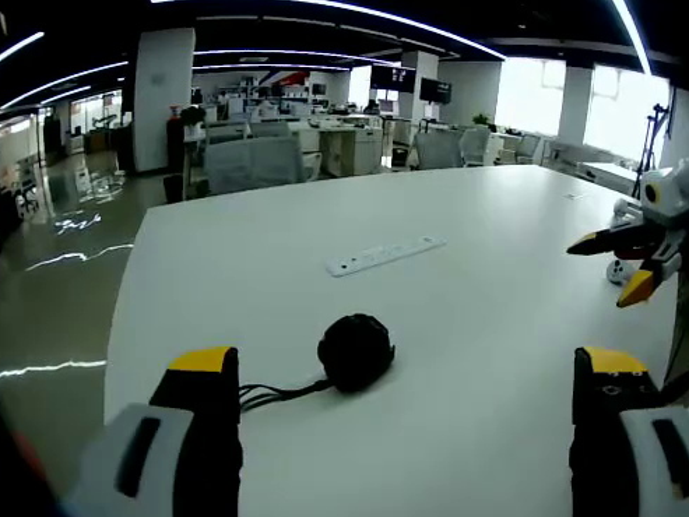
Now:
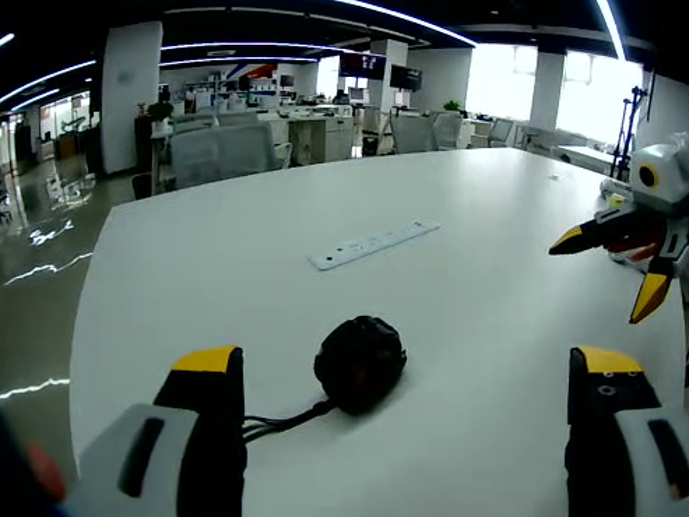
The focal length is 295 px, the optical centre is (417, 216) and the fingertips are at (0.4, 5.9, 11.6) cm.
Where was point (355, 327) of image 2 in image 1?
[351, 322]
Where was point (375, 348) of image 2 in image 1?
[368, 340]
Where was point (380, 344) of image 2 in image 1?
[372, 337]
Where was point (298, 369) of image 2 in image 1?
[306, 354]
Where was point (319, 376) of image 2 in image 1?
[321, 358]
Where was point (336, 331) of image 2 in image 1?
[335, 324]
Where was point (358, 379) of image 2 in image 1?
[352, 364]
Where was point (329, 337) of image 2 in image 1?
[330, 328]
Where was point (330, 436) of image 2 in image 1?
[327, 408]
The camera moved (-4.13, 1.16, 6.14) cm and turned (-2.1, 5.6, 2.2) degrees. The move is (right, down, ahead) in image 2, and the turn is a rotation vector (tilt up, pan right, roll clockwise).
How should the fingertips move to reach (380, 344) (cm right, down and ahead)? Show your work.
Same point in image 1: (372, 337)
Lens distortion: small
Corrected for the turn = (372, 337) rotated by (2.1, -5.6, -2.2) degrees = (347, 329)
Disparity in x = 347 − 380 = -33 px
Pixels from centre = 347 − 417 = -70 px
Depth = (focal length × move right − pixels from centre × move ahead) ÷ disparity = (295 × (-4.13) − (-70) × 6.14) ÷ (-33) = (-1218.35 − (-429.8)) ÷ (-33) = -788.55 ÷ (-33) = 23.9 cm
Right of the camera ≈ -3.2 cm
Down from the camera ≈ 11.2 cm
Offset = (right, down, depth) − fingertips = (-3.2, 11.2, 23.9) − (0.4, 5.9, 11.6) = (-3.6, 5.3, 12.3) cm
Is that point where the fingertips would close? no
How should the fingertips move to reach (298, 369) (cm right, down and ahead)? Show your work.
Same point in image 1: (306, 354)
Lens distortion: too large to triangulate
Depth by eye ≈ 27.0 cm
Right of the camera ≈ -12.9 cm
Down from the camera ≈ 16.7 cm
Offset = (right, down, depth) − fingertips = (-12.9, 16.7, 27.0) − (0.4, 5.9, 11.6) = (-13.3, 10.8, 15.4) cm
Is that point where the fingertips would close? no
